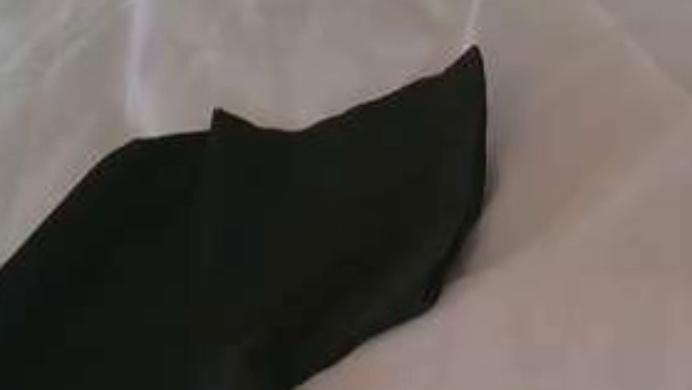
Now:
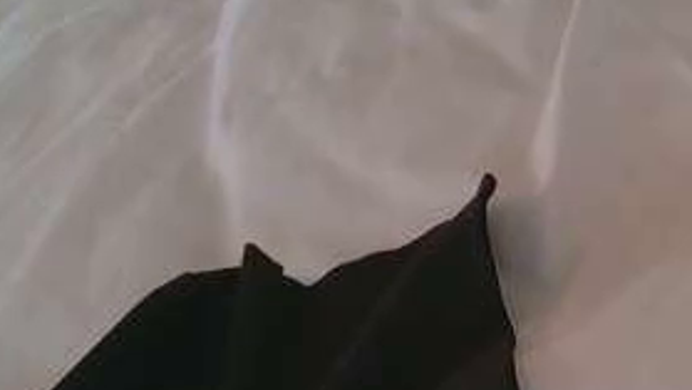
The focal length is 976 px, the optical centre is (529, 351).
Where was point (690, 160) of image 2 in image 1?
[598, 97]
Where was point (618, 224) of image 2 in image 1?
[528, 164]
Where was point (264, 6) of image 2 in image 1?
out of view
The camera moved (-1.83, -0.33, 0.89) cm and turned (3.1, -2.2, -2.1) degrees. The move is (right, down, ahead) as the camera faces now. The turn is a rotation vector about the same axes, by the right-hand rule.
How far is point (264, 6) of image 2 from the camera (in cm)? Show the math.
Same point in image 1: out of view, so can't triangulate
Estimated depth ≈ 70.4 cm
